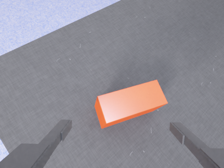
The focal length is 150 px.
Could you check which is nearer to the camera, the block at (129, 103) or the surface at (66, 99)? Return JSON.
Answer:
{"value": "block at (129, 103)"}
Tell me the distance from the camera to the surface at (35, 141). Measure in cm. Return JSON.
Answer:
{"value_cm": 22.4}
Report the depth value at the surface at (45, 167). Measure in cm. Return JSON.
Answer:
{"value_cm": 21.4}
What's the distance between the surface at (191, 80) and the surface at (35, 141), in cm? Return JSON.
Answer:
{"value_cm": 30.0}
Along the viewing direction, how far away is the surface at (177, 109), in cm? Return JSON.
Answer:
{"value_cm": 28.3}
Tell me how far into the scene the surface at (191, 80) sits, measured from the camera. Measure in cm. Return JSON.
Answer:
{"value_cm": 31.3}
